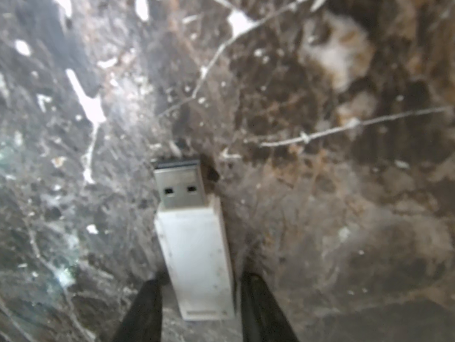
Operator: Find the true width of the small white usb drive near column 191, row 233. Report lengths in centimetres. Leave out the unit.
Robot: 1.9
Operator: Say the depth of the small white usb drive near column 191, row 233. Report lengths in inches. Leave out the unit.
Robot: 3.0
